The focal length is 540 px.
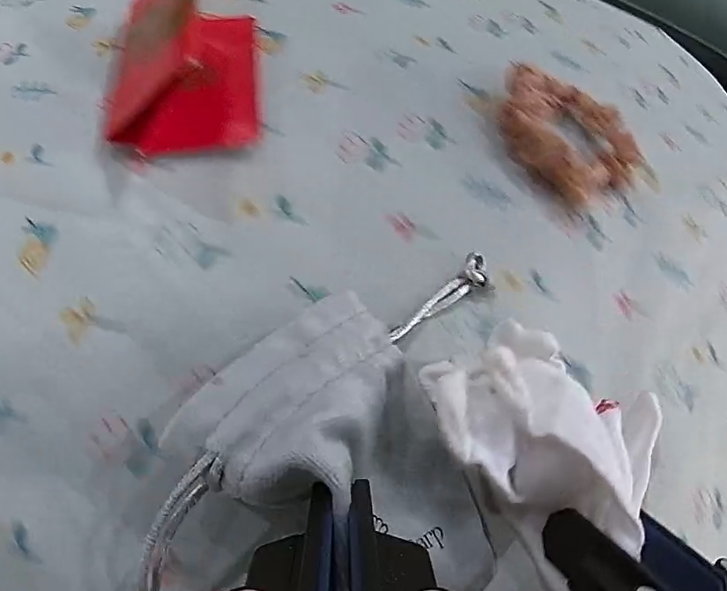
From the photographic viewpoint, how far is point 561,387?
0.144 metres

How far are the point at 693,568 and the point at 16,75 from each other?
1.025ft

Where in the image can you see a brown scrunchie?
(567,133)

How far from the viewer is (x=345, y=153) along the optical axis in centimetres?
20.5

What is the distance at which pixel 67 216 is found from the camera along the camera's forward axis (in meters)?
0.166

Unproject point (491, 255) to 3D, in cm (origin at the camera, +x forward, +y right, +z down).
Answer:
(19.9, 4.8, -1.5)

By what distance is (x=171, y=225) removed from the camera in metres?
0.174

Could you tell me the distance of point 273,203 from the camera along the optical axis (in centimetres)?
18.7

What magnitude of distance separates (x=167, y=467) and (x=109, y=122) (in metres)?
0.126

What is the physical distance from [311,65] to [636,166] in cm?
16.9

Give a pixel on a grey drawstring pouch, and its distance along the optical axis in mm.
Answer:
(302,401), 124 mm

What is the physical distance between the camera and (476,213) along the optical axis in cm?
20.7

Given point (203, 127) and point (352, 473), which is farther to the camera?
point (203, 127)

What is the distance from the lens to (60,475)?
13.0 cm

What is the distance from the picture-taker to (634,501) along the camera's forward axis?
14.1 centimetres

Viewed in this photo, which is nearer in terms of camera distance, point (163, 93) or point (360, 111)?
point (163, 93)

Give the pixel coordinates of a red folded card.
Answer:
[185,83]

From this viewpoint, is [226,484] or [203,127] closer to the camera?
[226,484]

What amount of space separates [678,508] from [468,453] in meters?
0.108

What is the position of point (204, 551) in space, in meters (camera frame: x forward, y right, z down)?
(0.131, -0.043, 0.069)
